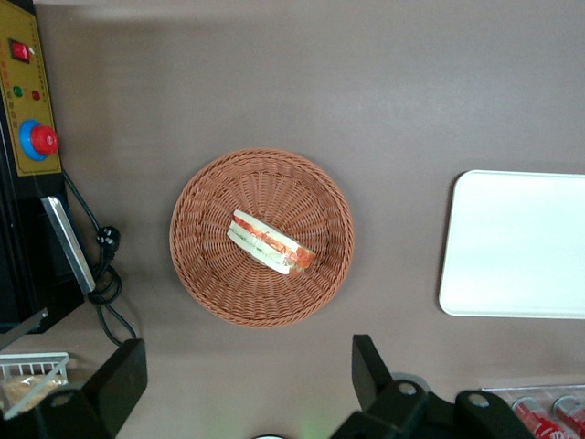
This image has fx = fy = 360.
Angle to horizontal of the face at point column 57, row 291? approximately 88°
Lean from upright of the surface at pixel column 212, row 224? approximately 86°
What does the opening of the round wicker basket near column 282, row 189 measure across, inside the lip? approximately 277 millimetres
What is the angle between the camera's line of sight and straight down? approximately 11°
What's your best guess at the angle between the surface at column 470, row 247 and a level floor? approximately 0°
